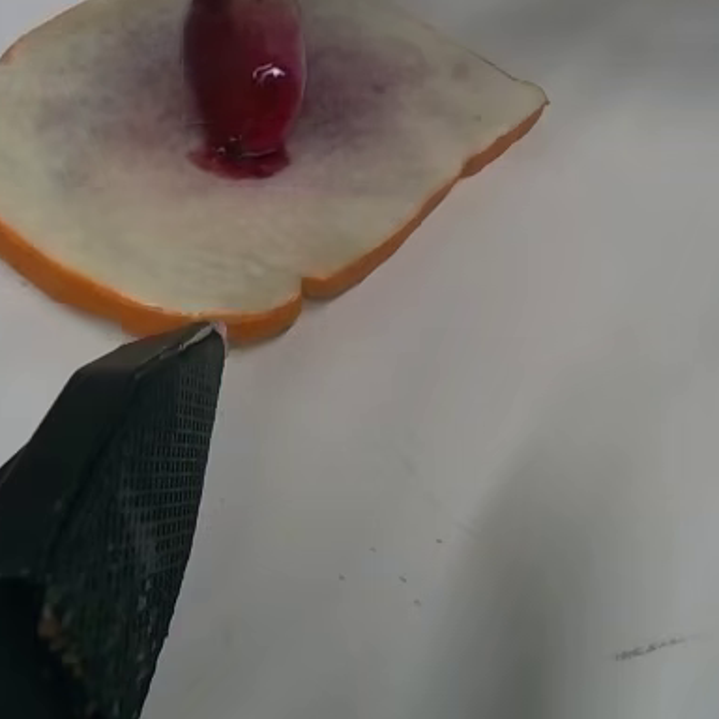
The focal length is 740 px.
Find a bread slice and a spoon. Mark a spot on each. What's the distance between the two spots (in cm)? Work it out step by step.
Bread slice: pixel (223, 188), depth ≈ 16.7 cm
Spoon: pixel (246, 38), depth ≈ 15.2 cm
Offset across the image ≈ 3.0 cm
Depth offset = 16.7 − 15.2 = 1.5 cm
Distance = √(offset across the image² + depth offset²) = √(3.0² + 1.5²) = 3.4 cm
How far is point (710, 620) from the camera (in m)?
0.145
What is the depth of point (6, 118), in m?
0.164
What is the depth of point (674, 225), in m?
0.213
